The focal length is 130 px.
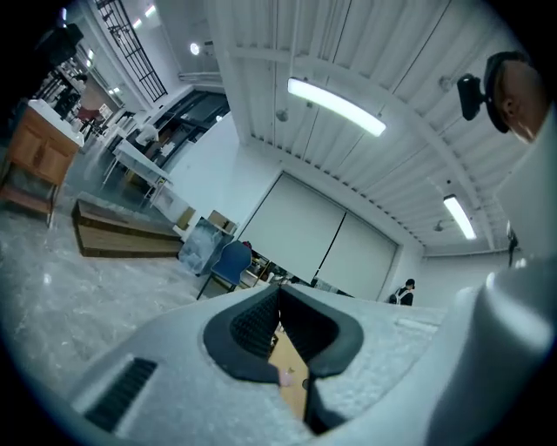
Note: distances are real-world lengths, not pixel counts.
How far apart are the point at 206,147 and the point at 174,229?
2.126 m

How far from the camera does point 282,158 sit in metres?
2.740

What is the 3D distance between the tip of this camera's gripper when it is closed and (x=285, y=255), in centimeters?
253.1

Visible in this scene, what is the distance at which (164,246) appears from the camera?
63.44 inches

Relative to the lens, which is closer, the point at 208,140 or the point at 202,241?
the point at 202,241

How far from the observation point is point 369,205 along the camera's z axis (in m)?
2.567

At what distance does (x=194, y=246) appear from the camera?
179.6 cm

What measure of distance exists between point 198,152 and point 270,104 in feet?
7.034

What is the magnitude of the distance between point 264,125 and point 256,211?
1.789 meters

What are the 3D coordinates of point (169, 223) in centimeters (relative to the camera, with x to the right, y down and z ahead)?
(-212.8, 10.0, 212.9)

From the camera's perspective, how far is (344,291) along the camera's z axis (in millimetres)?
2383

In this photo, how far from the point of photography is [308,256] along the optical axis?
100.30 inches

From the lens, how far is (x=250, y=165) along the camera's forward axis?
2743 mm

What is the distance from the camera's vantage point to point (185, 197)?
2.520 m

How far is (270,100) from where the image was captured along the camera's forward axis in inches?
67.58

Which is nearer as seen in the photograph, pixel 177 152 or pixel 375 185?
pixel 375 185

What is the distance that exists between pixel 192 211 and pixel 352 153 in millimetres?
3170

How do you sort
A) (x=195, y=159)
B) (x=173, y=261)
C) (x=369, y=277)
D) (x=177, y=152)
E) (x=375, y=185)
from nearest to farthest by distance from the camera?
(x=173, y=261)
(x=375, y=185)
(x=369, y=277)
(x=195, y=159)
(x=177, y=152)

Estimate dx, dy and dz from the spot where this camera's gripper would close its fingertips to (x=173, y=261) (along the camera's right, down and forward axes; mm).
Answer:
(-1553, 589, 1474)

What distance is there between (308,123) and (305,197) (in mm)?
1485

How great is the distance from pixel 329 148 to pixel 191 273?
299.8cm

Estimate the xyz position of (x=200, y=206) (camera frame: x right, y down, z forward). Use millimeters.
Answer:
(-1610, -238, 2485)

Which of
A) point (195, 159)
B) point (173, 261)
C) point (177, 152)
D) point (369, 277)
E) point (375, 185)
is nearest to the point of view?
point (173, 261)

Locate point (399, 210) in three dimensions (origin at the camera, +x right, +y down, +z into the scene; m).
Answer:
(2.521, -0.166, 2.140)

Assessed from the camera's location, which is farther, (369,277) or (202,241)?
(369,277)

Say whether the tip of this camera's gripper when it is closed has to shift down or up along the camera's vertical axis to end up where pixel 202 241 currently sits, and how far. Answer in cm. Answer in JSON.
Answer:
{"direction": "down", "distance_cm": 30.3}

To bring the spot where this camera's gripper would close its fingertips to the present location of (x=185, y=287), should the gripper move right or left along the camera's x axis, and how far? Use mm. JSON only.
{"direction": "left", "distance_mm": 1117}
